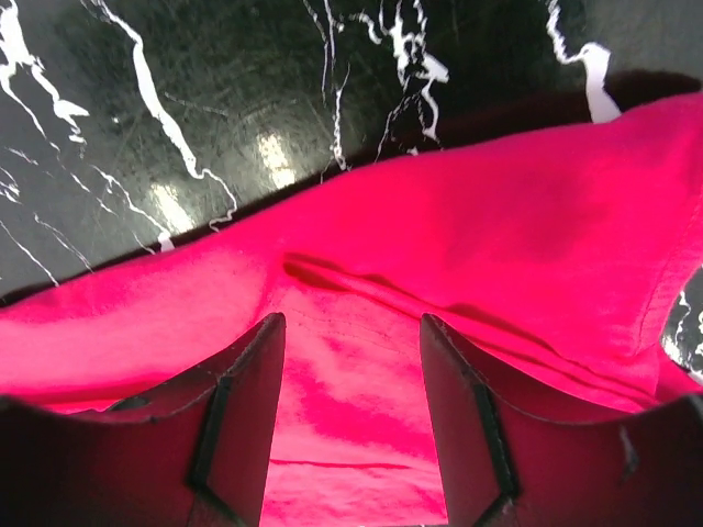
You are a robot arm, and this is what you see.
[request] Camera-to-point at 93,123 range?
[reply] 16.3 cm.
[request] Camera-to-point at 642,383 range?
[reply] 17.2 cm.
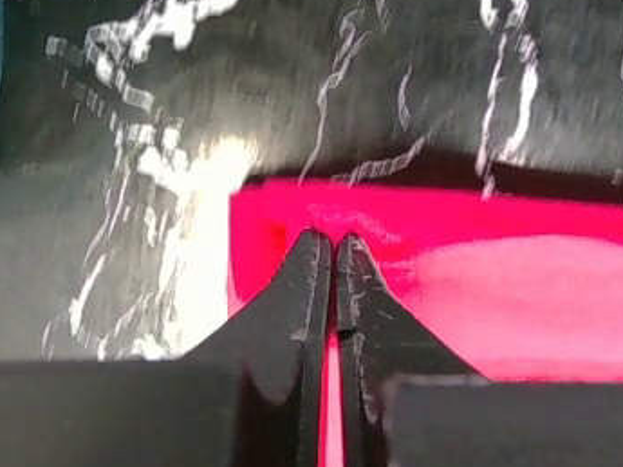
[request] Camera-to-point at 464,4 range?
[reply] 21.2 cm.
[request] Camera-to-point at 513,65 range?
[reply] 21.5 cm.
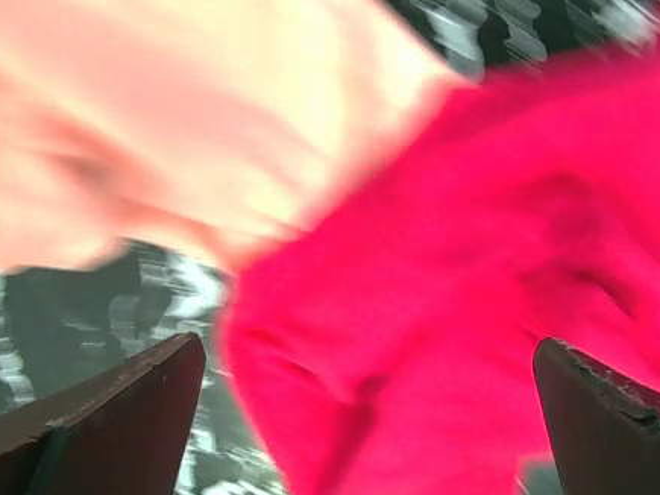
[request] Camera-to-point at 330,422 range?
[reply] 34.1 cm.
[request] Camera-to-point at 298,397 range?
[reply] 34.8 cm.
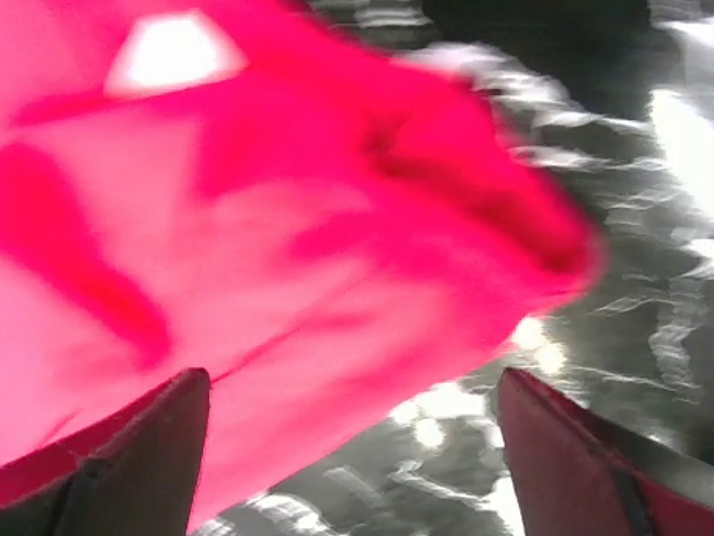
[request] Camera-to-point at 64,216 range?
[reply] 24.1 cm.
[request] Camera-to-point at 277,7 range?
[reply] 18.4 cm.
